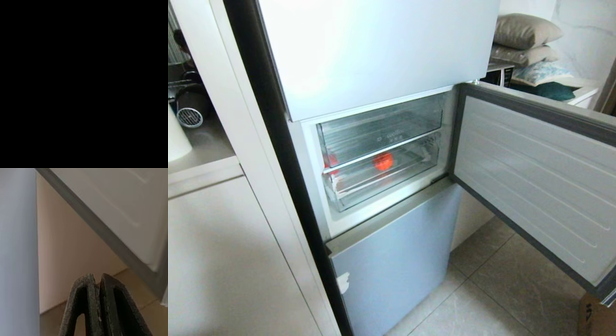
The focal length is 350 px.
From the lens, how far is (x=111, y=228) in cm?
47.6

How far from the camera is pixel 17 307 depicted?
1.063m

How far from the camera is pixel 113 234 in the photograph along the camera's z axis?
18.78 inches

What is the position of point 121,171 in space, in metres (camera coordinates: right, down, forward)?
(0.044, -0.096, 0.432)

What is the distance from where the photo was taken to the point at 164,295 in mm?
396

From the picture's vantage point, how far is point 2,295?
98.9 cm

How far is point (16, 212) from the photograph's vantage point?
2.887 ft

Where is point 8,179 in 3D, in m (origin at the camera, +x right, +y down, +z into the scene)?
(-0.178, -0.166, 0.816)

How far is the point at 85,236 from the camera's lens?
1.247 m

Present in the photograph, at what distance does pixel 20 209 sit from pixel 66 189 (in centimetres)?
33.2

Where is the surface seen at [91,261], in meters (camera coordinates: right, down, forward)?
(0.026, 0.042, 1.368)

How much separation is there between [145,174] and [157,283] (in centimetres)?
12.2

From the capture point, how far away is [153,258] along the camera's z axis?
1.336 ft

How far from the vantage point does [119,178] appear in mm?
440
